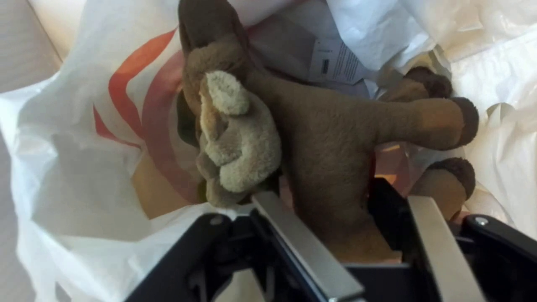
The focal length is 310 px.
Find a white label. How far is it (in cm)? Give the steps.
Position in the image: (336, 66)
Endpoints: (311, 59), (360, 63)
Apparent size = √((360 − 311)² + (63 − 59)²) = 49 px
True size ≈ 3.6 cm
Distance = focal length × true size ÷ apparent size = 310 × 3.6 ÷ 49 = 22.8 cm
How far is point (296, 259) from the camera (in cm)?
8.7
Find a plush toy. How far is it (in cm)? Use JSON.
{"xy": [332, 125], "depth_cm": 13.5}
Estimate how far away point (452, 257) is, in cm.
8.9
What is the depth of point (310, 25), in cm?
22.5
